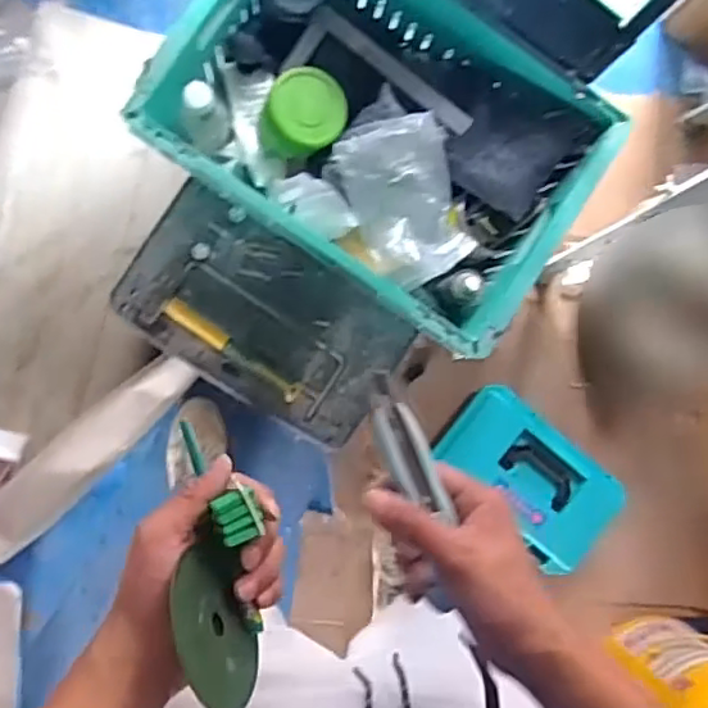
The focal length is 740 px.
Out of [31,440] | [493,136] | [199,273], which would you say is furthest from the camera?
[31,440]

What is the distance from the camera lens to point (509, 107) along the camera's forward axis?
104.4 cm

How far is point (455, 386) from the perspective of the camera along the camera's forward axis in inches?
53.60

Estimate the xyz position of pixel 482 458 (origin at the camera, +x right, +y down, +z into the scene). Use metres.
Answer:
(0.212, 0.172, 1.218)

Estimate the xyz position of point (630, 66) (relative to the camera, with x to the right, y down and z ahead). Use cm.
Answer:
(51.4, -53.6, 138.1)

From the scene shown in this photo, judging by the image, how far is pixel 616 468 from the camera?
1512 mm

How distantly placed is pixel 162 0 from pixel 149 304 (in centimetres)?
52.5

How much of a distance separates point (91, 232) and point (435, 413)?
0.688 meters

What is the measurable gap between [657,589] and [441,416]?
54.5 centimetres

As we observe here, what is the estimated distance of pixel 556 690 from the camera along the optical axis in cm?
42.8

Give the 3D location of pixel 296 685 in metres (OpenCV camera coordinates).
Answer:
(-0.046, 0.267, 0.598)

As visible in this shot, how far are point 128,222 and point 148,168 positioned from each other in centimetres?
9.9

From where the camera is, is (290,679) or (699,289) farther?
(699,289)

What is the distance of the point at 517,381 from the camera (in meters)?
1.390

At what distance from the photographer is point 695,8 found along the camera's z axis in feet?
4.279

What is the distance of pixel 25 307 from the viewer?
1.278 m

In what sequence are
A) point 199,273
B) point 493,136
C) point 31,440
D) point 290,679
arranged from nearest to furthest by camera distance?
1. point 290,679
2. point 493,136
3. point 199,273
4. point 31,440

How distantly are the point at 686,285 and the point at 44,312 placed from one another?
1139 millimetres

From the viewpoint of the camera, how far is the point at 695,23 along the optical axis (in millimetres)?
1324

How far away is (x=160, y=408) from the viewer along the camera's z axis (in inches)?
49.87

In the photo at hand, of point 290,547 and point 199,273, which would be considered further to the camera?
point 290,547

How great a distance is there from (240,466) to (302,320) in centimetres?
31.5

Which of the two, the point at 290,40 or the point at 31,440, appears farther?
the point at 31,440
